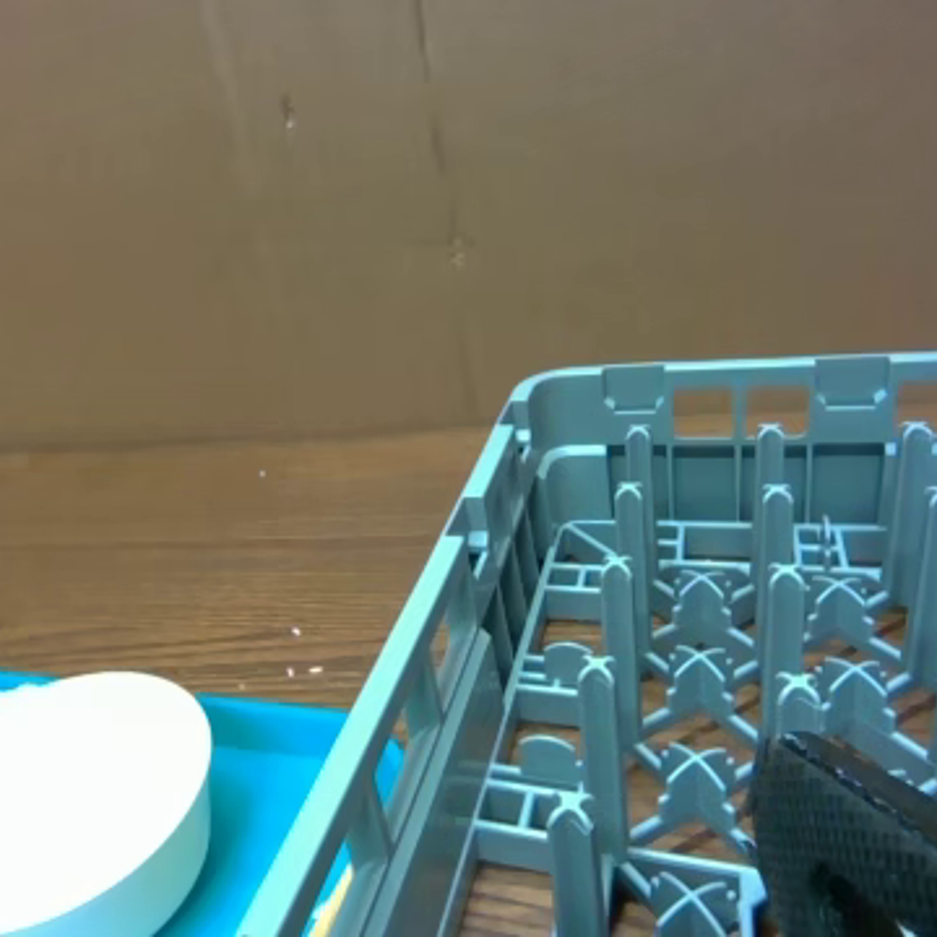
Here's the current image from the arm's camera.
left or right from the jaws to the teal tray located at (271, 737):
Left.
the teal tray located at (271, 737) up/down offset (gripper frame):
18.7 cm down.
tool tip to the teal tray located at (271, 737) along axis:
21.0 cm.
